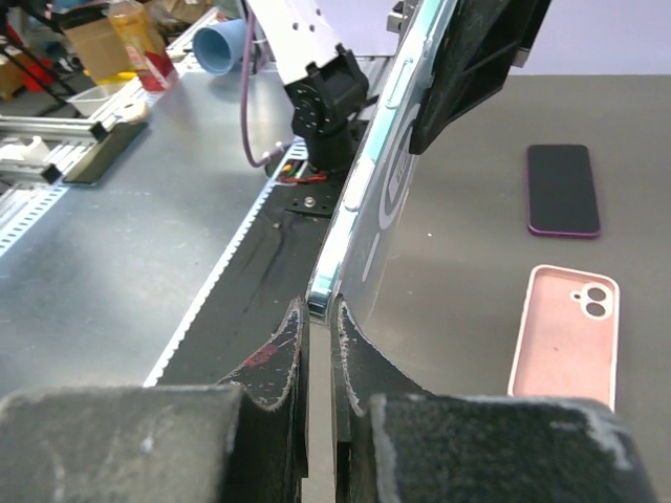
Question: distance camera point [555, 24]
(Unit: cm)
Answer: 60.4 cm.

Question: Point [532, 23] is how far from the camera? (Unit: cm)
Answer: 20.3 cm.

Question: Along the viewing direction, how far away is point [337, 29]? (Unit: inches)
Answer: 29.2 in.

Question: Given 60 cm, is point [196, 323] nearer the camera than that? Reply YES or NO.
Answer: YES.

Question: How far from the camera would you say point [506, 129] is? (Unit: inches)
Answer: 22.2 in.

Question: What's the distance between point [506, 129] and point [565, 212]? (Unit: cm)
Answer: 17.3 cm.

